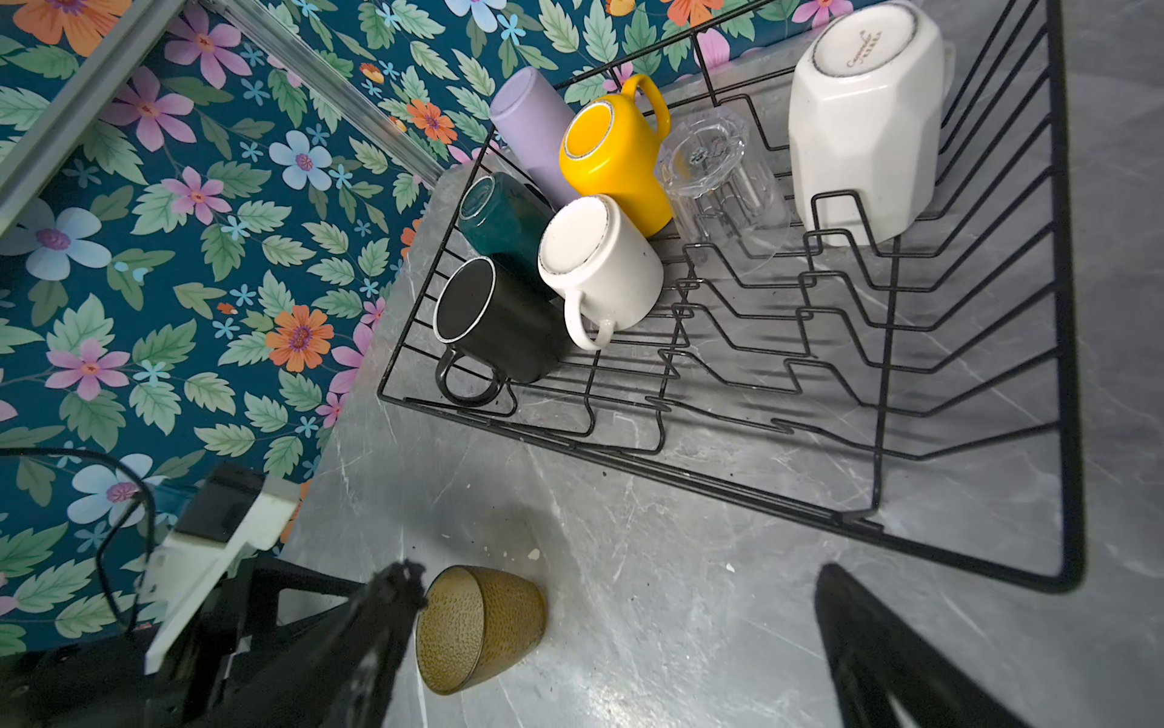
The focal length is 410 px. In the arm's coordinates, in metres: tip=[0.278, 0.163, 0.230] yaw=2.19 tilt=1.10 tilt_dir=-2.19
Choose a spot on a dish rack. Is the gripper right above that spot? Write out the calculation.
Dish rack: pixel (907, 428)
Going straight down, the gripper lands at: (798, 596)
Gap right in the image ≈ 0.084 m
Gap up in the image ≈ 0.084 m
Image right, in the arm's axes = (cos(yaw), sin(yaw)) = (cos(2.19), sin(2.19)) = (-0.580, 0.814)
Image up, in the arm's axes = (-sin(yaw), cos(yaw)) = (-0.814, -0.580)
Move = gap right * image right + gap up * image up = 0.084 * (-0.580, 0.814) + 0.084 * (-0.814, -0.580) = (-0.117, 0.020) m
Goal = tip + move = (0.278, 0.163) + (-0.117, 0.020) = (0.161, 0.183) m
Distance to move = sqrt((-0.117)^2 + 0.020^2) = 0.119 m
Lined up (within 0.02 m)? 0.119 >= 0.02, so no
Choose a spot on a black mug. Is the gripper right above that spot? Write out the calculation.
Black mug: pixel (495, 322)
Going straight down, the gripper lands at: (798, 596)
Gap right in the image ≈ -0.171 m
Gap up in the image ≈ 0.189 m
Image right, in the arm's axes = (cos(yaw), sin(yaw)) = (cos(2.19), sin(2.19)) = (-0.580, 0.814)
Image up, in the arm's axes = (-sin(yaw), cos(yaw)) = (-0.814, -0.580)
Move = gap right * image right + gap up * image up = -0.171 * (-0.580, 0.814) + 0.189 * (-0.814, -0.580) = (-0.055, -0.249) m
Goal = tip + move = (0.278, 0.163) + (-0.055, -0.249) = (0.223, -0.086) m
Distance to move = sqrt((-0.055)^2 + (-0.249)^2) = 0.255 m
Lined up (within 0.02 m)? 0.255 >= 0.02, so no
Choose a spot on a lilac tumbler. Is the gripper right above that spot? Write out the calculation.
Lilac tumbler: pixel (531, 114)
Going straight down, the gripper lands at: (798, 596)
Gap right in the image ≈ -0.116 m
Gap up in the image ≈ 0.361 m
Image right, in the arm's axes = (cos(yaw), sin(yaw)) = (cos(2.19), sin(2.19)) = (-0.580, 0.814)
Image up, in the arm's axes = (-sin(yaw), cos(yaw)) = (-0.814, -0.580)
Move = gap right * image right + gap up * image up = -0.116 * (-0.580, 0.814) + 0.361 * (-0.814, -0.580) = (-0.227, -0.304) m
Goal = tip + move = (0.278, 0.163) + (-0.227, -0.304) = (0.051, -0.141) m
Distance to move = sqrt((-0.227)^2 + (-0.304)^2) = 0.379 m
Lined up (within 0.02 m)? 0.379 >= 0.02, so no
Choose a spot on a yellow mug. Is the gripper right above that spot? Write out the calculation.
Yellow mug: pixel (608, 153)
Going straight down, the gripper lands at: (798, 596)
Gap right in the image ≈ -0.048 m
Gap up in the image ≈ 0.284 m
Image right, in the arm's axes = (cos(yaw), sin(yaw)) = (cos(2.19), sin(2.19)) = (-0.580, 0.814)
Image up, in the arm's axes = (-sin(yaw), cos(yaw)) = (-0.814, -0.580)
Move = gap right * image right + gap up * image up = -0.048 * (-0.580, 0.814) + 0.284 * (-0.814, -0.580) = (-0.203, -0.204) m
Goal = tip + move = (0.278, 0.163) + (-0.203, -0.204) = (0.075, -0.041) m
Distance to move = sqrt((-0.203)^2 + (-0.204)^2) = 0.288 m
Lined up (within 0.02 m)? 0.288 >= 0.02, so no
